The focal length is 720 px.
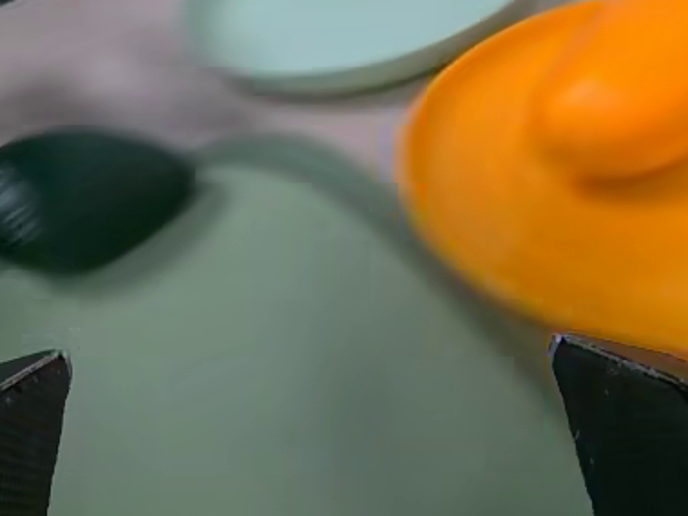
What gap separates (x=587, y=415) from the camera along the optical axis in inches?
3.71

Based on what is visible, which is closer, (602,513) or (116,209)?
(602,513)

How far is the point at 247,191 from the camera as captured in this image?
0.303m

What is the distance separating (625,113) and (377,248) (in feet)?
0.290

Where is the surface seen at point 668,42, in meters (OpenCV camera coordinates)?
(0.100, -0.066, 0.244)

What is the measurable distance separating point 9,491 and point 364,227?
8.31 inches

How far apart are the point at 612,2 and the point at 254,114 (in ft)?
0.517

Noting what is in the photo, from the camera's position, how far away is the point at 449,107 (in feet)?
0.979

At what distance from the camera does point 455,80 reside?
304mm

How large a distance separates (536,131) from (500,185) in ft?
0.089

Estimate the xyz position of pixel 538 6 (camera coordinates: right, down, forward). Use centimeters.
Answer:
(9.0, -11.8, 36.3)

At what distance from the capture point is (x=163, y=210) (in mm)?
277

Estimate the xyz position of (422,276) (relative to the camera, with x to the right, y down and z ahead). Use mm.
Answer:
(26, 7, 251)

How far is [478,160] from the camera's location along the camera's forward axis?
0.283 meters

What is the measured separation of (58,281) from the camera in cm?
28.1

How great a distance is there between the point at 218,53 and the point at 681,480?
1.180 ft

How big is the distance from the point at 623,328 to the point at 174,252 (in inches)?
6.40

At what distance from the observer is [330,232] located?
0.275 meters

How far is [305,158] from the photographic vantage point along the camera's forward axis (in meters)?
0.313
